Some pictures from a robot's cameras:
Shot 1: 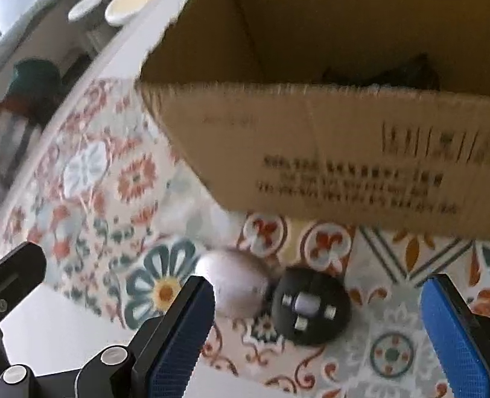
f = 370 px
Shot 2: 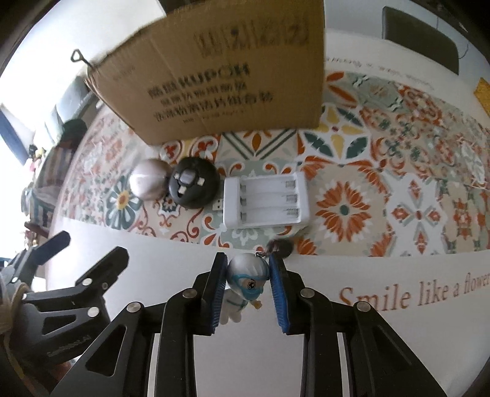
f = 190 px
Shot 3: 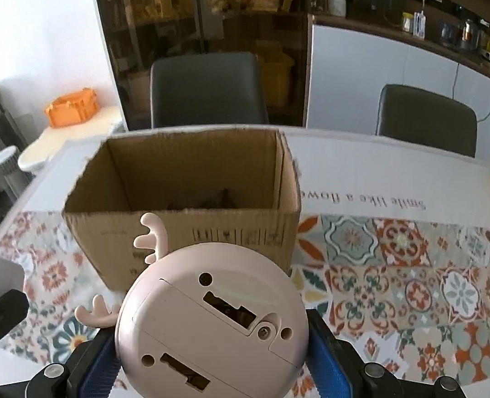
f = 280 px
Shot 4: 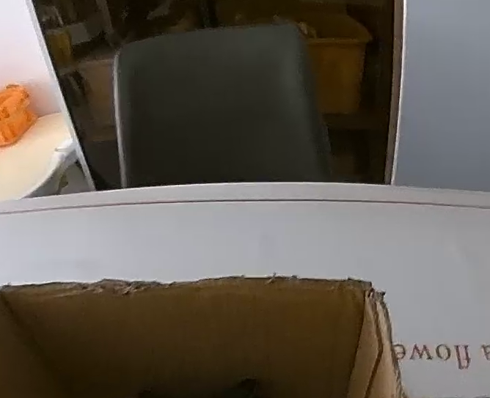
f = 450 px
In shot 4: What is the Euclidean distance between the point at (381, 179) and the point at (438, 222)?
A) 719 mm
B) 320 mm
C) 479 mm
A) 719 mm
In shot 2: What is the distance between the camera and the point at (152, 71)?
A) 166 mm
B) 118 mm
B) 118 mm
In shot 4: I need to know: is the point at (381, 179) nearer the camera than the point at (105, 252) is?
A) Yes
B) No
B) No
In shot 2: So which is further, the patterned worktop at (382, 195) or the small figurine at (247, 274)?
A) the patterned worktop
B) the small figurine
A) the patterned worktop
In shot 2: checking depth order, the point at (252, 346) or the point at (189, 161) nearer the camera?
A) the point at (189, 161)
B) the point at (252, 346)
B) the point at (252, 346)
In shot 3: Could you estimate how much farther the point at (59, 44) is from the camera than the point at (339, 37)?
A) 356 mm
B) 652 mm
A) 356 mm
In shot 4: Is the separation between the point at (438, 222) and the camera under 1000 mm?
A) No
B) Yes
B) Yes
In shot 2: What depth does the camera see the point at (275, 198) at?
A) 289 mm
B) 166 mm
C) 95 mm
B) 166 mm
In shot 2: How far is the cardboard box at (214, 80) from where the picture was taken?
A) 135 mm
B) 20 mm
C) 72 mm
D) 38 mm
A) 135 mm
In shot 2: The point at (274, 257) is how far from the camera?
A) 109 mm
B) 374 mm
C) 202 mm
A) 109 mm
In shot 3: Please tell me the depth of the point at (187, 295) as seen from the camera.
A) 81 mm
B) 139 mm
A) 81 mm
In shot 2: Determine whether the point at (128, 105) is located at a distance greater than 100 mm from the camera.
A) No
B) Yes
B) Yes
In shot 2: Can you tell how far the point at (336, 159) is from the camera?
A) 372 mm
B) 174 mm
B) 174 mm
